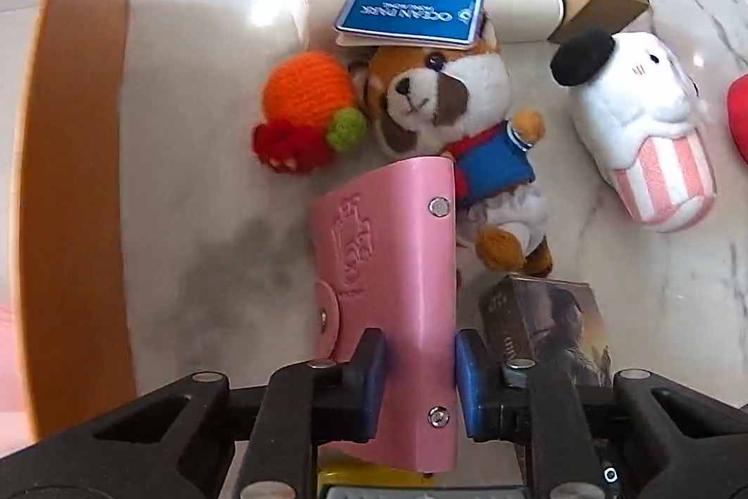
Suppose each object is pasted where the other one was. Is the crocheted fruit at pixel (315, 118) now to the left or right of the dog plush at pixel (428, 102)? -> right
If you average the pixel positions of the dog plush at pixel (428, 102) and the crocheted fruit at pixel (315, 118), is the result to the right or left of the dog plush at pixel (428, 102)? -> left
